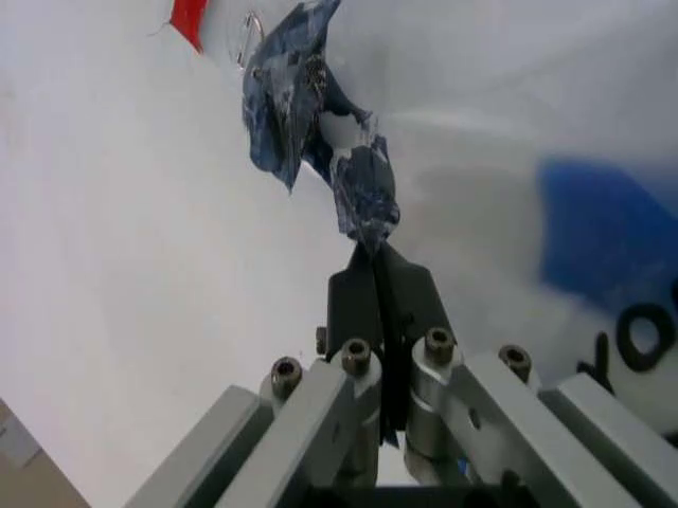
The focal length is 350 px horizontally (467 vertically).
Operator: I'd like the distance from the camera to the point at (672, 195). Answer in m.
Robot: 0.13 metres
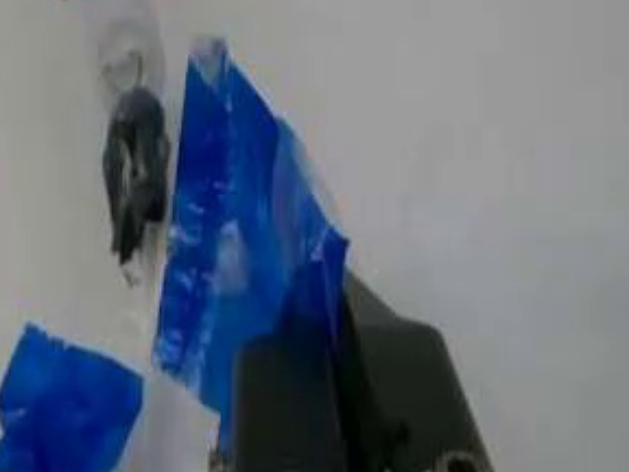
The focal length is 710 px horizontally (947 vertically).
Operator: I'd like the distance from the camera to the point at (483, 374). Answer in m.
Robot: 0.34 metres
